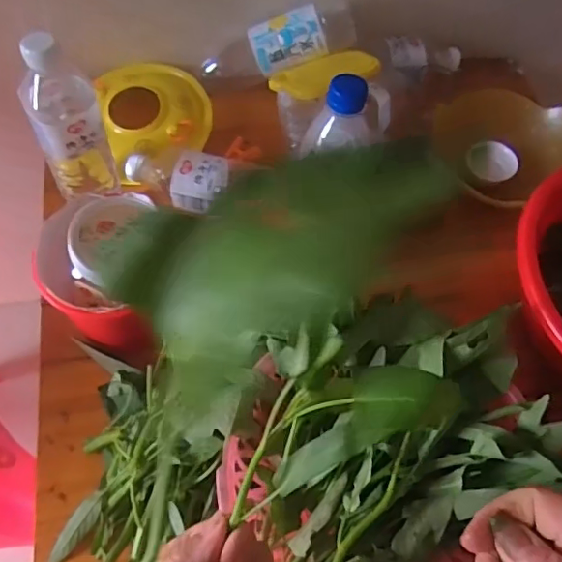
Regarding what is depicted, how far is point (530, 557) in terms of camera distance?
0.271 meters

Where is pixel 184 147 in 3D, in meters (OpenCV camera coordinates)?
(-0.117, -0.161, 0.660)

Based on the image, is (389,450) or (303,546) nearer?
(303,546)

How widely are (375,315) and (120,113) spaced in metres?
0.421

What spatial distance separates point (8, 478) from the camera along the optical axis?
62.9 centimetres

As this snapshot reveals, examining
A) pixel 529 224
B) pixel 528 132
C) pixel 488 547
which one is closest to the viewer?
pixel 488 547

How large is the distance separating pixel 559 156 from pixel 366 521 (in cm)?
52.6

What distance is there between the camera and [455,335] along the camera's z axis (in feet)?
1.529

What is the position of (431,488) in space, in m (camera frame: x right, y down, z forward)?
(0.117, 0.161, 0.428)

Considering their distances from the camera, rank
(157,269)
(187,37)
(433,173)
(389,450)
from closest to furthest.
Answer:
1. (157,269)
2. (389,450)
3. (433,173)
4. (187,37)

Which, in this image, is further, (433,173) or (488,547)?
(433,173)

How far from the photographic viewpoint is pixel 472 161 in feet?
2.248

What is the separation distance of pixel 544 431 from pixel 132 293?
39.1 cm

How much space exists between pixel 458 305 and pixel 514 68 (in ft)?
1.325

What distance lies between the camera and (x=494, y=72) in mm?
800

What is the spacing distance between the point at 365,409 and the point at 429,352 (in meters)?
0.238

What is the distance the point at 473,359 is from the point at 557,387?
0.148m

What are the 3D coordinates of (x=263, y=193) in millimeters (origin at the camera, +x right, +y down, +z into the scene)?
(-5, -27, 172)

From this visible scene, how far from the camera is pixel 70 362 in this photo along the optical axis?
1.733ft

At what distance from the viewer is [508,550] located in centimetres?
27.9

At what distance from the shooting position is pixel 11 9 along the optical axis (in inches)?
34.25

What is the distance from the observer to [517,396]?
458mm

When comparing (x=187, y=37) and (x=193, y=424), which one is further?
(x=187, y=37)
